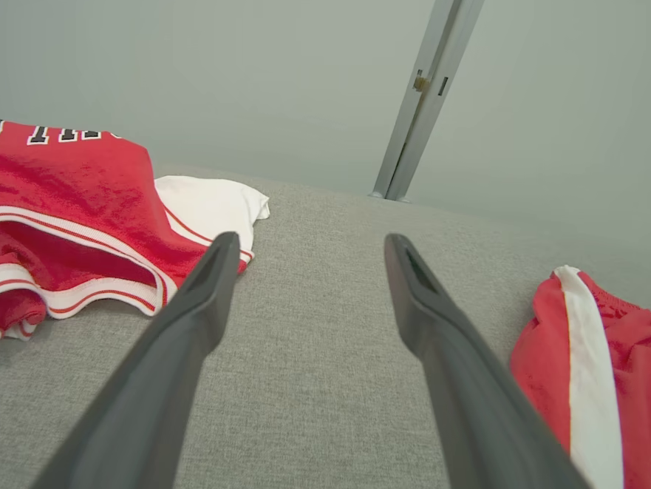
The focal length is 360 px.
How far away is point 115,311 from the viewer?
0.785ft

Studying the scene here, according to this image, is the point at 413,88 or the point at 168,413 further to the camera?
the point at 413,88

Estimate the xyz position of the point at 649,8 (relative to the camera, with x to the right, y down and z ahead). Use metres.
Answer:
(0.574, -0.417, 0.623)

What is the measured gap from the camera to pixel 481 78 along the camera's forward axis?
680 millimetres

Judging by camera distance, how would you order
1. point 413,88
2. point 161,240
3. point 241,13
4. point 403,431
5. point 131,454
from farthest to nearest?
1. point 413,88
2. point 241,13
3. point 161,240
4. point 403,431
5. point 131,454

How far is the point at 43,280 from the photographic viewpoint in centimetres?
22.6

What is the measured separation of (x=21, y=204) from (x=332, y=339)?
0.226 metres

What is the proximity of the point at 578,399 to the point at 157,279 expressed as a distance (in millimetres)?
277

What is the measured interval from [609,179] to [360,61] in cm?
61.1

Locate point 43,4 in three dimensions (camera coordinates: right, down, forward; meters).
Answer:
(-0.491, -0.418, 0.557)

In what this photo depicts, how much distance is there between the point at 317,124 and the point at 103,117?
1.403ft

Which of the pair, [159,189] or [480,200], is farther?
[480,200]

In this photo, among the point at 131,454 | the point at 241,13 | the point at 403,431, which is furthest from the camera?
the point at 241,13

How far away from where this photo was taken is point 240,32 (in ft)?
1.990

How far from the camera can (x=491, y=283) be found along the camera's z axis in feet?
1.209

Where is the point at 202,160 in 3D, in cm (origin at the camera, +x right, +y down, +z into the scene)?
(-25.9, -17.6, 73.7)

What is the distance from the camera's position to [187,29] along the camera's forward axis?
0.598 metres

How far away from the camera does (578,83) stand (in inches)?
27.24

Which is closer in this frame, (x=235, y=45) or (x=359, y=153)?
(x=235, y=45)

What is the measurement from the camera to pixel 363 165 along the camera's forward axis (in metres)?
0.765

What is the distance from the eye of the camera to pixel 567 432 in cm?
21.2

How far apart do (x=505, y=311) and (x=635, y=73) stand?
674mm

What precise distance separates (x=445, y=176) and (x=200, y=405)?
2.337 ft
